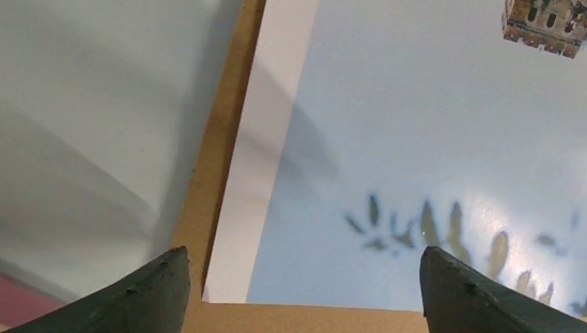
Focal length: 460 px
1. Work out how far pixel (538, 148) is from the camera's viewpoint. Round it.
19 cm.
2. Please compare pixel (88, 99) and pixel (360, 161) and say which is nearer to the camera.
Pixel (88, 99).
3. How far is pixel (334, 285) beyond pixel (557, 329) as seen from the camera? Round it.
10 cm.
4. Compute the depth of pixel (441, 161) in camera coordinates. Round it.
18 cm.
5. Depth estimate for pixel (309, 159), please. Round it.
16 cm.
6. How much distance lies between pixel (538, 148) and pixel (557, 329), point to point? Round it.
13 cm.
